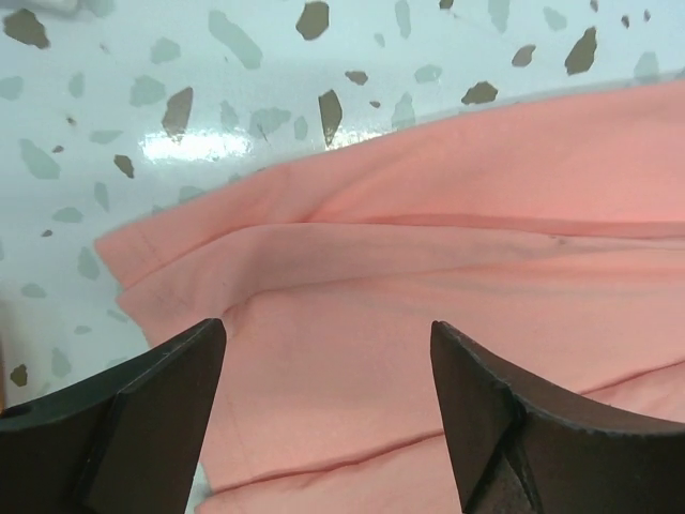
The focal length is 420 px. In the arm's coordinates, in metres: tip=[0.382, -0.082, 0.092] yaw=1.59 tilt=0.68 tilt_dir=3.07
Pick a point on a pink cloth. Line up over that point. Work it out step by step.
Pink cloth: at (524, 225)
Where the gripper would land: (321, 282)
Error right in the image ≈ 0.113 m
Error up in the image ≈ 0.031 m
Image right, in the arm's axes = (cos(yaw), sin(yaw)) = (cos(1.59), sin(1.59)) = (-0.019, 1.000)
Image up, in the arm's axes = (-sin(yaw), cos(yaw)) = (-1.000, -0.019)
Move = error right × image right + error up × image up = 0.113 × (-0.019, 1.000) + 0.031 × (-1.000, -0.019) = (-0.033, 0.112) m
Target = tip + move = (0.382, -0.082) + (-0.033, 0.112) = (0.349, 0.030) m
Length of the move = √((-0.033)² + 0.112²) = 0.117 m
Lined up already (within 0.02 m)? 0.117 ≥ 0.02, so no
